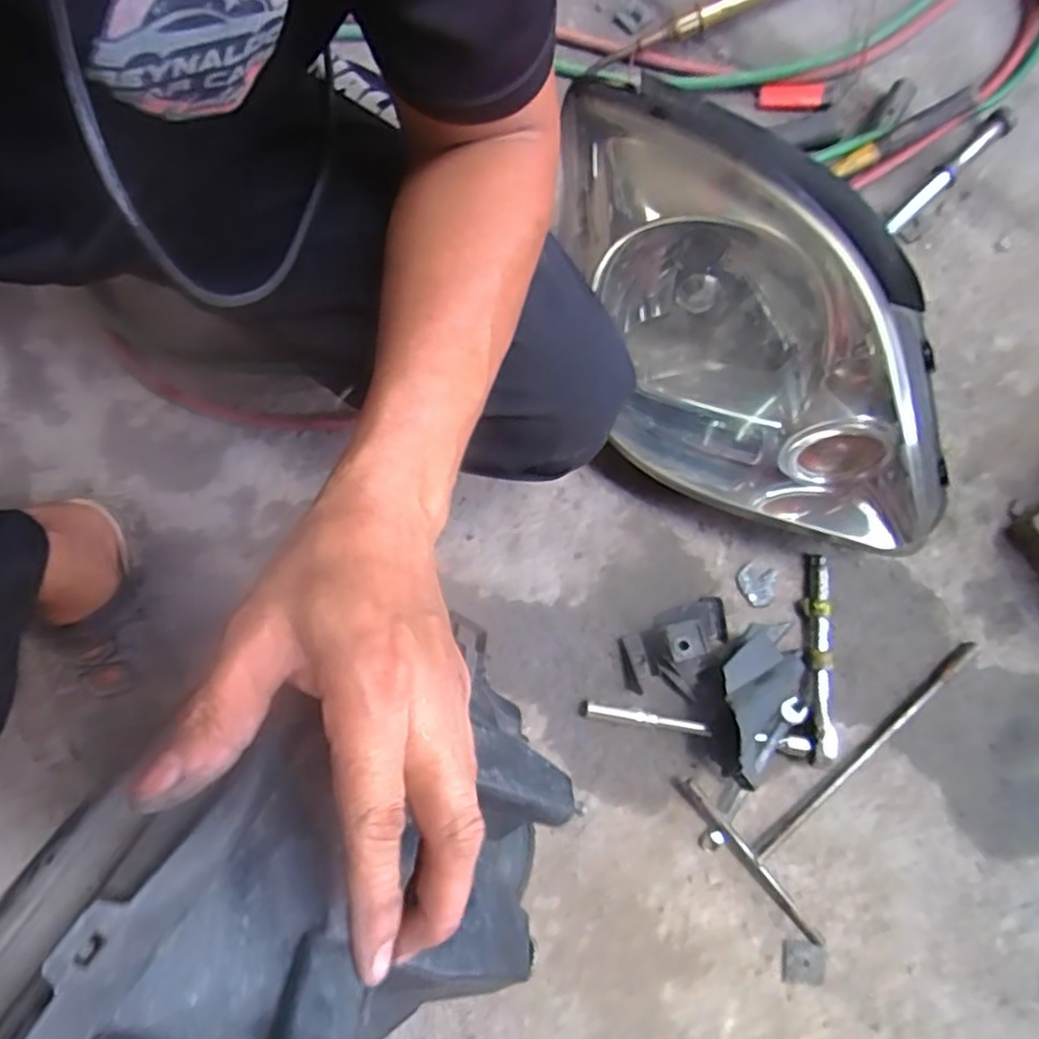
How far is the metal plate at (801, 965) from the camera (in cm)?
59.1
